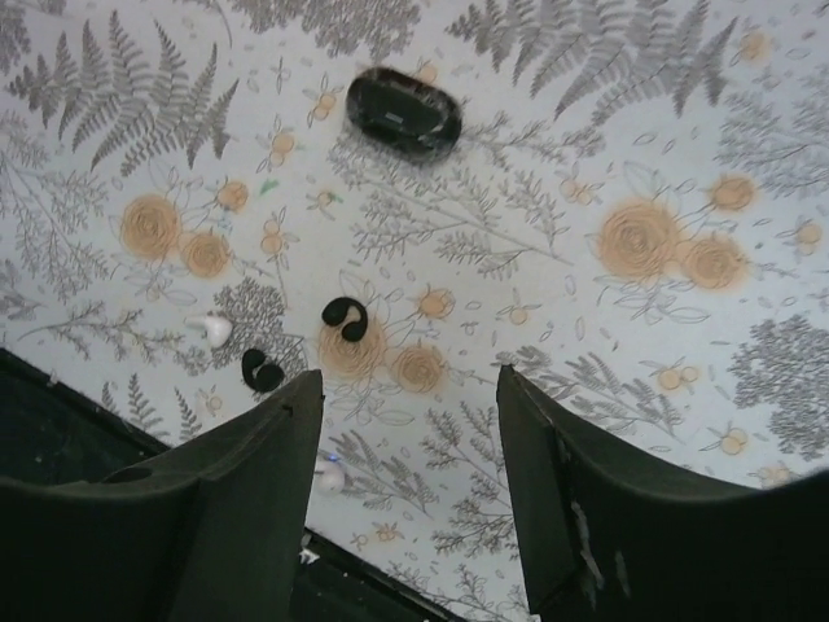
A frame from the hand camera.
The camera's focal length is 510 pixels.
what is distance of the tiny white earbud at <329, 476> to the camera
29.9 centimeters
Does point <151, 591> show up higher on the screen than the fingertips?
no
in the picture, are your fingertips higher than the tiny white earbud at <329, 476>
yes
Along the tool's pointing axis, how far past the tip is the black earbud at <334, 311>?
10.7 centimeters
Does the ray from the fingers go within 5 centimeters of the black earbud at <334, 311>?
no
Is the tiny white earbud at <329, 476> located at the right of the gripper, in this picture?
no
